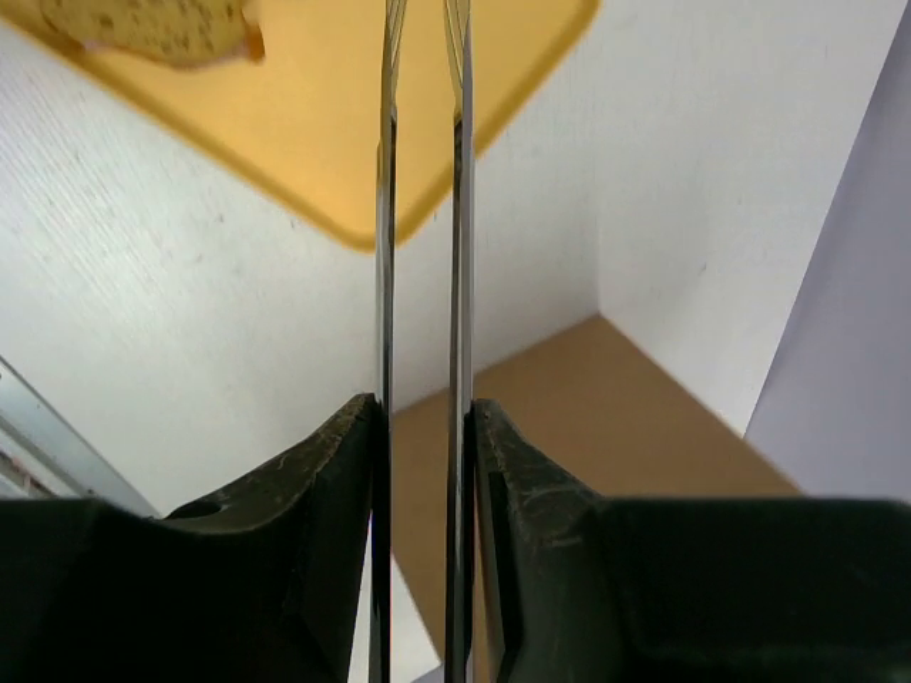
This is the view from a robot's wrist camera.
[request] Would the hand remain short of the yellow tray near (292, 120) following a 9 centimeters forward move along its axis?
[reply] yep
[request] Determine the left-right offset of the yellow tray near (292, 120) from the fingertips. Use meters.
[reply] 0.078 meters left, more or less.
